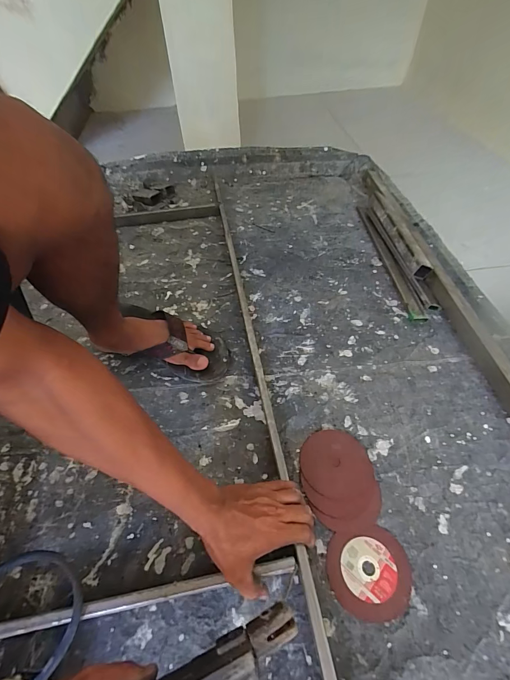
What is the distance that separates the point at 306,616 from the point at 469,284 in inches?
29.02

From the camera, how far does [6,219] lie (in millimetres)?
207

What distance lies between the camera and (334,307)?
0.713m

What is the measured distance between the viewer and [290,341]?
65.8 cm

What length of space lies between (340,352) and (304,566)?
36.2 cm

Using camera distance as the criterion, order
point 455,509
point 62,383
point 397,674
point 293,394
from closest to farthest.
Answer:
point 62,383 < point 397,674 < point 455,509 < point 293,394

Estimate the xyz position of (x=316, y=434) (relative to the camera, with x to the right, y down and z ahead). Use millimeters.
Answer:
(101, 153, 532)

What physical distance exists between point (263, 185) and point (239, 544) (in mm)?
1038

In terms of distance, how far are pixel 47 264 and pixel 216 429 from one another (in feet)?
1.137

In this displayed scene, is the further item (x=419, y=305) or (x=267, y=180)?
(x=267, y=180)

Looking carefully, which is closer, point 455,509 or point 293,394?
point 455,509

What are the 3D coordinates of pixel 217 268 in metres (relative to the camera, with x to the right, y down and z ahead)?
(-0.095, -0.179, 0.821)

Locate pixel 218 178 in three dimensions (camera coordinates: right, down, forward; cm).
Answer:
(-12.3, -55.1, 111.6)

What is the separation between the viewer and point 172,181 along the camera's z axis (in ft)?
3.614

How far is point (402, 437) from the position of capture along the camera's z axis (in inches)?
20.70

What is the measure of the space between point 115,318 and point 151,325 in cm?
10.6

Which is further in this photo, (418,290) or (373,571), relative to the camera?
(418,290)

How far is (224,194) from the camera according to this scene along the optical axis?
1104mm

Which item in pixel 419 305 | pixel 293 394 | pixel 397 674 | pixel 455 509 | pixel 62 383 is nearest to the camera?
pixel 62 383

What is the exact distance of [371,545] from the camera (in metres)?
0.435

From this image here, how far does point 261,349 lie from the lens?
65.0 cm

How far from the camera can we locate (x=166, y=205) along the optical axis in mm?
1015

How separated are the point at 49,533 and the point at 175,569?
18.8cm
